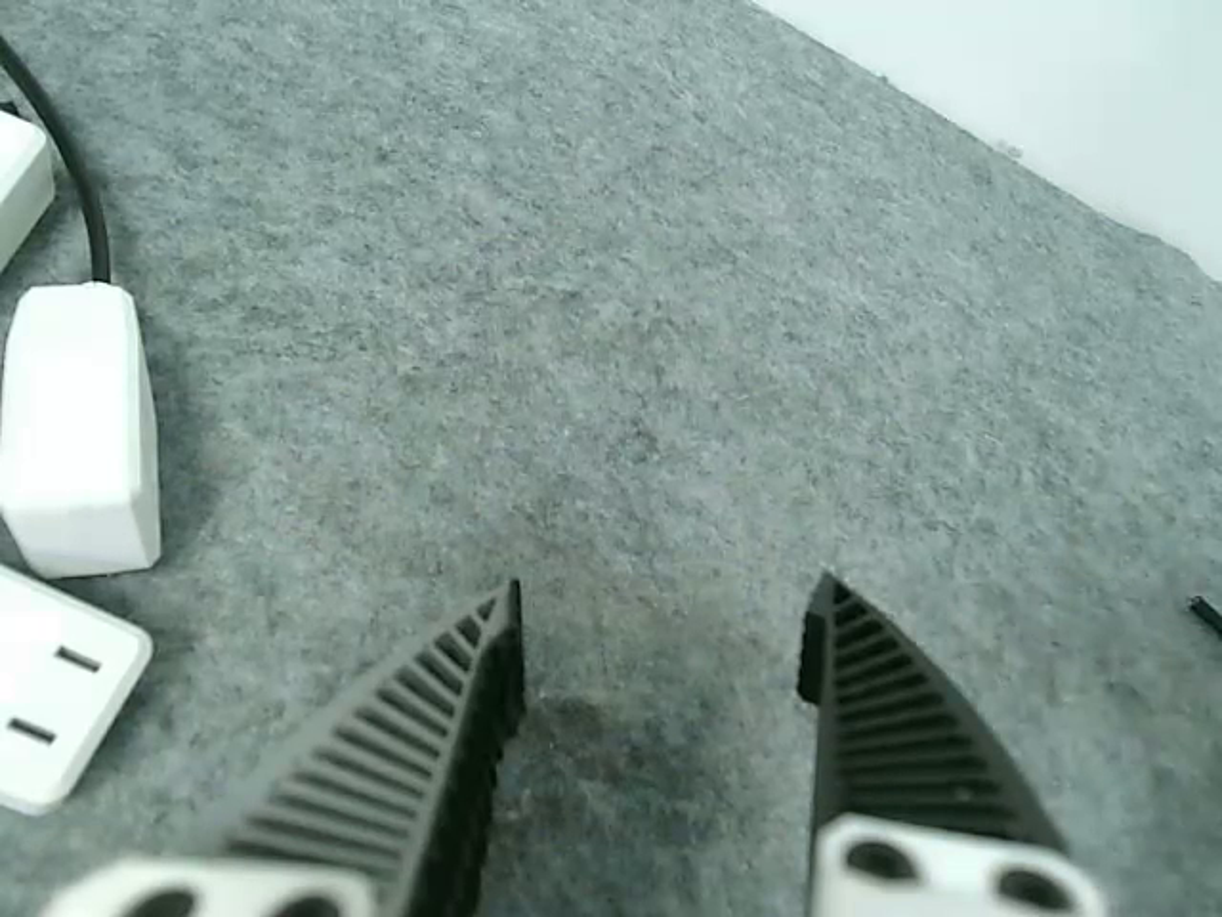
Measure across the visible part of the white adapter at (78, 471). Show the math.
Real size ≈ 5.3 cm
Opposite edges: (71, 288), (82, 574)
Size in the image = √((82 − 71)² + (574 − 288)²) = 286 px
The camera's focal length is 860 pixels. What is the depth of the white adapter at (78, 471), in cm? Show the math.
Depth = focal length × real size ÷ size in the image = 860 × 5.3 ÷ 286 = 15.9 cm
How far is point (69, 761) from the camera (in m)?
0.134
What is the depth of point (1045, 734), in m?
0.252
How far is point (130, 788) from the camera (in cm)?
15.1
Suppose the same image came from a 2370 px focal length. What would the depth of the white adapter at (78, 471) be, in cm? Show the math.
Depth = focal length × real size ÷ size in the image = 2370 × 5.3 ÷ 286 = 43.9 cm
